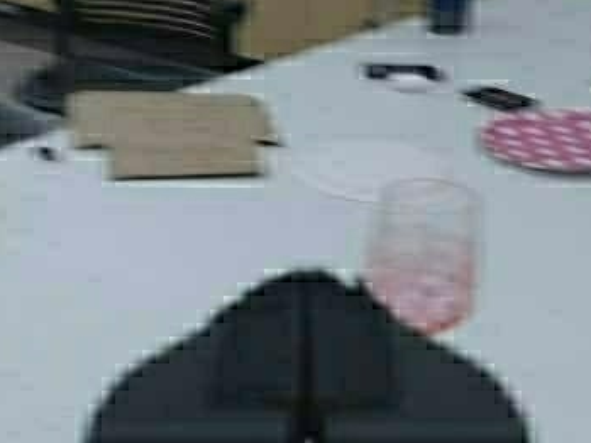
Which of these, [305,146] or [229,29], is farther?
[229,29]

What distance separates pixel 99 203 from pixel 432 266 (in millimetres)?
584

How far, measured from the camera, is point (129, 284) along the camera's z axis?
1.030 m

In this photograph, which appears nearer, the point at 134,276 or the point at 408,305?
the point at 408,305

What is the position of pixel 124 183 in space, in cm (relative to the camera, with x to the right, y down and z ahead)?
(-19.1, -4.2, 126.7)

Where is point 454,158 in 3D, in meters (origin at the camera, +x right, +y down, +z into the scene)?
(0.200, -0.080, 1.410)

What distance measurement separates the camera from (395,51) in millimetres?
1909

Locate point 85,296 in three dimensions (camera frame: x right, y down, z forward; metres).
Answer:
(-0.186, 0.067, 1.004)

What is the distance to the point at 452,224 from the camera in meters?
0.705

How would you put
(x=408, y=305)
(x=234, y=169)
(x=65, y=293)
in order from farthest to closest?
(x=234, y=169)
(x=65, y=293)
(x=408, y=305)

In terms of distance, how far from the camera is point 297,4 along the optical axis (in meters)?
4.435

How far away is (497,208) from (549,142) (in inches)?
9.67

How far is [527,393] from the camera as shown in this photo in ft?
2.900

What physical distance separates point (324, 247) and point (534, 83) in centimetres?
77.1

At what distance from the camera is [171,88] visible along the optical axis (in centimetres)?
252.8

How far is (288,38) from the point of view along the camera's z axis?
4501mm

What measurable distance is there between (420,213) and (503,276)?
16.11 inches

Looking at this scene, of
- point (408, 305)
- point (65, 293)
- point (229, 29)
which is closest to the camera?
point (408, 305)

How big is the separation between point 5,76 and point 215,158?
11.388 feet

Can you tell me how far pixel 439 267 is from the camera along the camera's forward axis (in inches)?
27.68

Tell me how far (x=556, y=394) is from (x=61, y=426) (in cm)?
38.3

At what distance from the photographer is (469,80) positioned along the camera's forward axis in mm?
1770
